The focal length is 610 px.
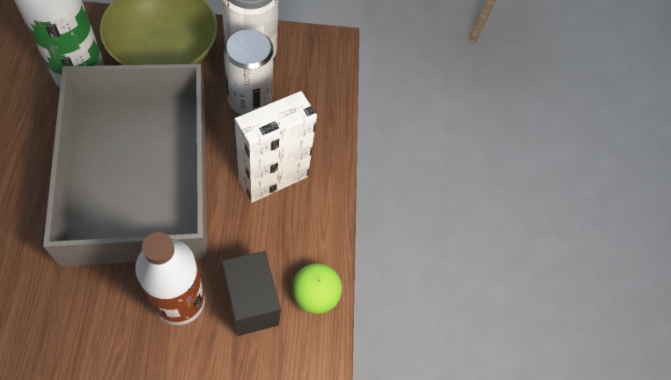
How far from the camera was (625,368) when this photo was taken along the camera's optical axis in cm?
150.0

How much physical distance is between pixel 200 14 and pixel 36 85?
10.37 inches

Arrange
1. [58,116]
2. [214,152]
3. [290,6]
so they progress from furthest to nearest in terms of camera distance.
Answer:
[290,6]
[214,152]
[58,116]

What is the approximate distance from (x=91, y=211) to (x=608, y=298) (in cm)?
130.4

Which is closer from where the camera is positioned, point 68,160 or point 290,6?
point 68,160

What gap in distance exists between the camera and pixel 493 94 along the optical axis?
6.008 ft

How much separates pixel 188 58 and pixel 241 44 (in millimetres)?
159

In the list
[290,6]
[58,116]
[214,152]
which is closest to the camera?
[58,116]

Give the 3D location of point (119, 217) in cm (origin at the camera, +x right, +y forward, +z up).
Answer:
(-28.8, 81.2, -3.6)

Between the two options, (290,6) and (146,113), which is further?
(290,6)

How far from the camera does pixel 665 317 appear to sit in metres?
1.572

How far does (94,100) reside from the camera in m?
0.888

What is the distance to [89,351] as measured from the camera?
0.735 metres

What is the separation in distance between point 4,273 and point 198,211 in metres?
0.259

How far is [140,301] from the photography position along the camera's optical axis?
0.769 meters

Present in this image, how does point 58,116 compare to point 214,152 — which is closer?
point 58,116

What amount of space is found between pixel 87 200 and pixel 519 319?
3.626ft

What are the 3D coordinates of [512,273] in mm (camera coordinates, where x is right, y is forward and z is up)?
(455, 1580, -215)

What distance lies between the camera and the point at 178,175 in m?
0.849

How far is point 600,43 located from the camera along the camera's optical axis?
6.460 feet

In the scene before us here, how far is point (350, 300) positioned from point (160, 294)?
0.258 meters

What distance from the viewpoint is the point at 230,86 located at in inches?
33.74

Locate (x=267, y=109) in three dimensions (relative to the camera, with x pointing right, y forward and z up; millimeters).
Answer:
(-81, 726, 95)
